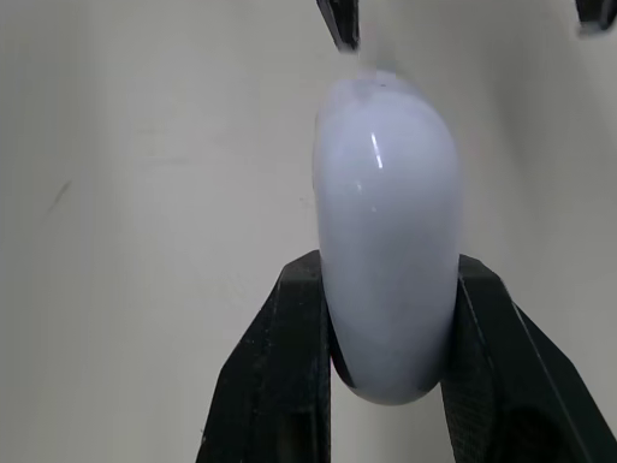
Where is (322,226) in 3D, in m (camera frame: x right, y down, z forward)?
(0.002, -0.001, 0.069)

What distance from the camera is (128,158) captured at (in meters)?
0.205

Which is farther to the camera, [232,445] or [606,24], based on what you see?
[606,24]

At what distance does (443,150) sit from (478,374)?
0.100 ft

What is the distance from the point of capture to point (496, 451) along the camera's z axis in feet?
0.198

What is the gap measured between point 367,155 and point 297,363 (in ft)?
0.094

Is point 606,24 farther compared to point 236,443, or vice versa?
point 606,24

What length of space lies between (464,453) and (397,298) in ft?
0.083

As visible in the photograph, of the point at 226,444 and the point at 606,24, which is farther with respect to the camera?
the point at 606,24

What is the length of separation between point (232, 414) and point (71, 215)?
0.168 metres

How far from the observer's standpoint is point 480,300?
0.224 ft

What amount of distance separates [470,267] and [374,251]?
0.074 ft

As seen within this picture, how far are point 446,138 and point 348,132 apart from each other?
14 millimetres

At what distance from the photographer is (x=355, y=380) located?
7.2 cm

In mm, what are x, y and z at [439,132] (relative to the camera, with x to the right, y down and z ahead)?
(19, -14, 66)

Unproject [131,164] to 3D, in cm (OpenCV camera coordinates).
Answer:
(-7.5, -2.9, 20.4)

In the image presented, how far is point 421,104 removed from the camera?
68 millimetres

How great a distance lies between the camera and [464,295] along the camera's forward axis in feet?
0.230

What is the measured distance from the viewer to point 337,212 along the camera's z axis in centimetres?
6.5

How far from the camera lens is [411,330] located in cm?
6.7

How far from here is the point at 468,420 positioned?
0.065 meters
